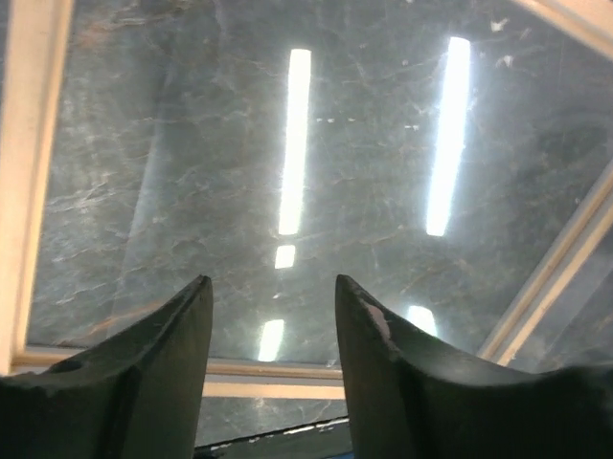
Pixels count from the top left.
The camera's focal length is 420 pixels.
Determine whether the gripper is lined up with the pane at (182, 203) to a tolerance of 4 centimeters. Nope
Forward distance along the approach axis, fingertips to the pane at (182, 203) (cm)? 9.2
